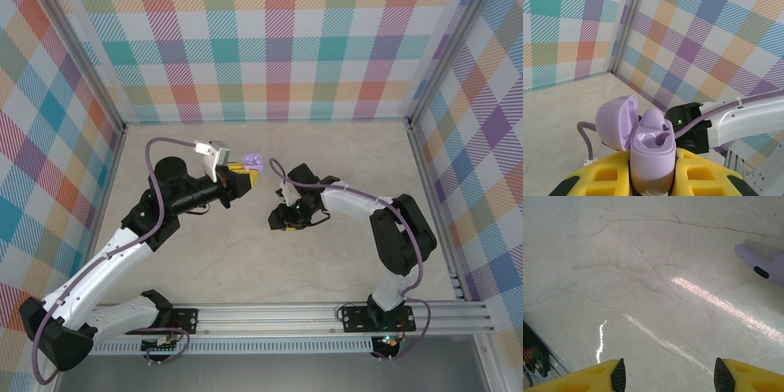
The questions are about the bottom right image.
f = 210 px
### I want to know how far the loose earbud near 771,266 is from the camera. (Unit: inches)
3.7

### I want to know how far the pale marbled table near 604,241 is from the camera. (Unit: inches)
7.1

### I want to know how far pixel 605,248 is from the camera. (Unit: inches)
7.1

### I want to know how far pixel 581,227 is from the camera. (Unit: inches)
7.6

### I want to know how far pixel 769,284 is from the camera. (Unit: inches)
4.2

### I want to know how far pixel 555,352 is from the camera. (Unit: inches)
13.2

